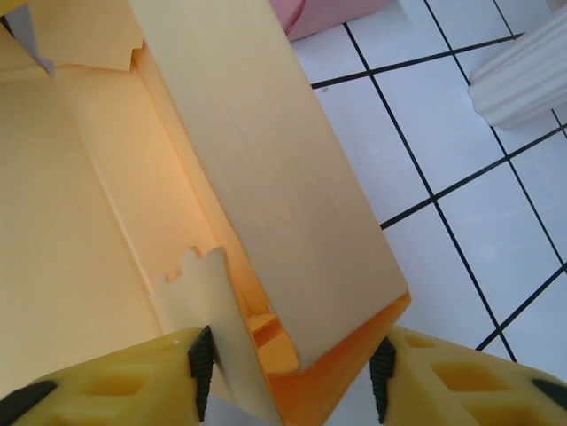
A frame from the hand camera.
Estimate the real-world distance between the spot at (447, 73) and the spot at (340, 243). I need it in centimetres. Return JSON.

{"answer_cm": 26.5}

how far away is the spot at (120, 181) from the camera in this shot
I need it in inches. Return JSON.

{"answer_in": 6.4}

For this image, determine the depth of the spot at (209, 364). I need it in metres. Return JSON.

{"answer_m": 0.090}

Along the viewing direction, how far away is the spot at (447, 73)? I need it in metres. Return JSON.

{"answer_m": 0.284}

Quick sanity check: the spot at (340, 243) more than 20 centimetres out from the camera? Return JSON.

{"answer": false}

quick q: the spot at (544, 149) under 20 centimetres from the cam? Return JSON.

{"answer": false}

